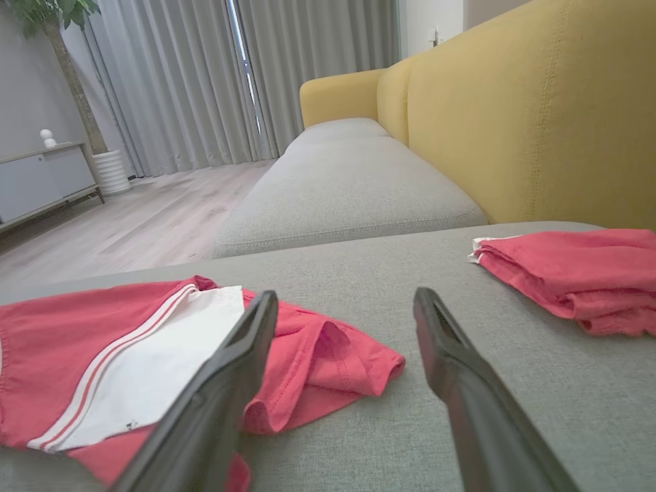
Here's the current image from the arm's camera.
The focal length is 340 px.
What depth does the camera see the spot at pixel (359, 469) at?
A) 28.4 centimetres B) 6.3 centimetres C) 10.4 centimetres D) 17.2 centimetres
D)
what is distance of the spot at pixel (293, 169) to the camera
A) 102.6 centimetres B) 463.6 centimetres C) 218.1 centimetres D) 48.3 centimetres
A)
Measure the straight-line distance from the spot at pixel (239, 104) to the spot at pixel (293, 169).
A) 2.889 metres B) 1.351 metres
A)
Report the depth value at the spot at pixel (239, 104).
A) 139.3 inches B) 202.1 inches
A)
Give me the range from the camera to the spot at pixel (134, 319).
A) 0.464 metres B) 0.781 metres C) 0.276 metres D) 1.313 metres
C)
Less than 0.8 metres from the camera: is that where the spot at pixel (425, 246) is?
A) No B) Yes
B)
